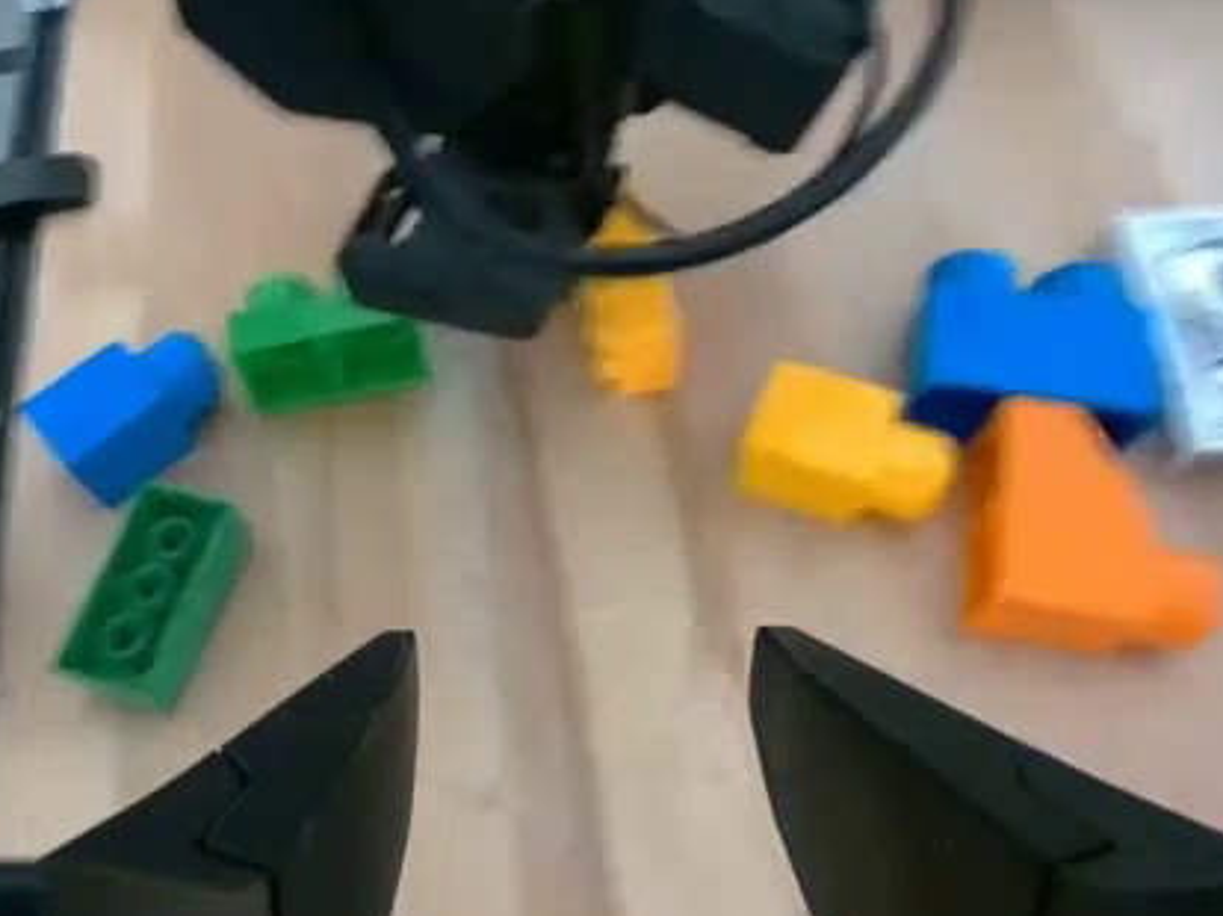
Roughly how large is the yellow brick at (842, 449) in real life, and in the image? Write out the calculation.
Physical span ≈ 5.6 cm
Edges: (752, 420), (945, 484)
Span in the image = √((945 − 752)² + (484 − 420)²) = 203 px
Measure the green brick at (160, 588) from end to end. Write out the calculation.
Physical span ≈ 6.5 cm
Edges: (111, 699), (202, 497)
Span in the image = √((202 − 111)² + (699 − 497)²) = 222 px
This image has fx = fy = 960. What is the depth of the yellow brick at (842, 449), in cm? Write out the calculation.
Depth = focal length × physical span / span in the image = 960 × 5.6 / 203 = 26.5 cm
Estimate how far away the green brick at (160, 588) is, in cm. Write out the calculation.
Depth = focal length × physical span / span in the image = 960 × 6.5 / 222 = 28.1 cm
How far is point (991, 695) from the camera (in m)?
0.263
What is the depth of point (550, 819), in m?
0.261
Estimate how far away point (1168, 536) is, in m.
0.278
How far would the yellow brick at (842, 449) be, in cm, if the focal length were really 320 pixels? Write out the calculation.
Depth = focal length × physical span / span in the image = 320 × 5.6 / 203 = 8.8 cm
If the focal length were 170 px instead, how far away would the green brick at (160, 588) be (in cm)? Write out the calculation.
Depth = focal length × physical span / span in the image = 170 × 6.5 / 222 = 5.0 cm
